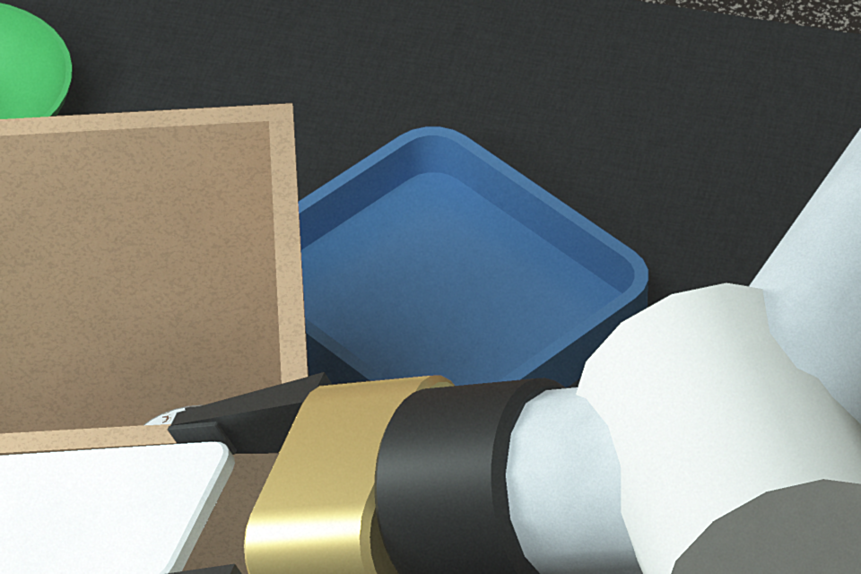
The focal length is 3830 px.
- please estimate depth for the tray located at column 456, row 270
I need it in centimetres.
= 191
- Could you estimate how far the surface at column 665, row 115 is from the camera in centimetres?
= 199
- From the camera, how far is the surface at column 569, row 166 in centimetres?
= 197
